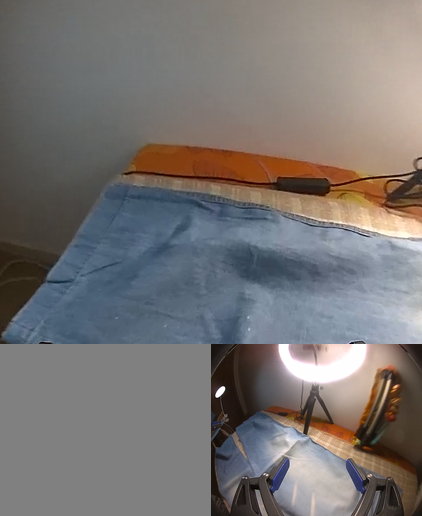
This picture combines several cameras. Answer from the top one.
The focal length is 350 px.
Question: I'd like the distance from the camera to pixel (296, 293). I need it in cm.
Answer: 27.4 centimeters

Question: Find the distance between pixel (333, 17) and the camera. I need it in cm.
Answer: 38.2 centimeters

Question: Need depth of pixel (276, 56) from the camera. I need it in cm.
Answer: 42.8 centimeters

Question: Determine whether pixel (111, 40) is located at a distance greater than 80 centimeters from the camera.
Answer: nope

